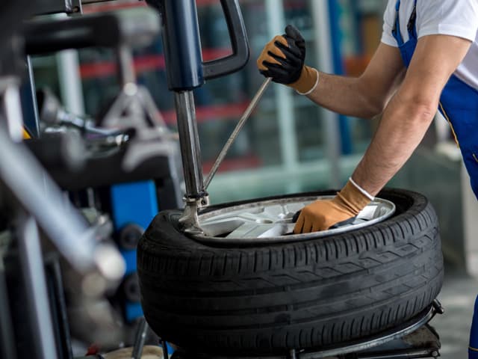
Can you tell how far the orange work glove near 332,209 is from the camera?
2.09 m.
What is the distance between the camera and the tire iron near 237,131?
2.22 m.
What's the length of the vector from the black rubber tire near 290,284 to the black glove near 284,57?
0.79 m.
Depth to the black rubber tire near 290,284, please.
1.86 m.
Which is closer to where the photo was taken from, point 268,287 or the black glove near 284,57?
Point 268,287.
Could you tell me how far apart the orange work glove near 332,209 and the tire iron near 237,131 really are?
0.29 m.
